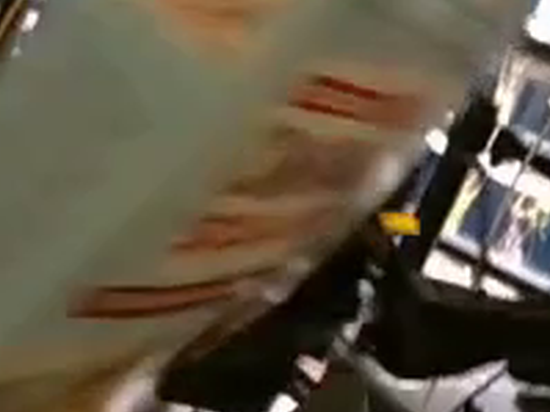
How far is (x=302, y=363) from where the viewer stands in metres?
0.446

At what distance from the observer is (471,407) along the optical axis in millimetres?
1185

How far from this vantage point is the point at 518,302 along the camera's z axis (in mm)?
573

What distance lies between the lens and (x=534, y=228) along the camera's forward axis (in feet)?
10.242
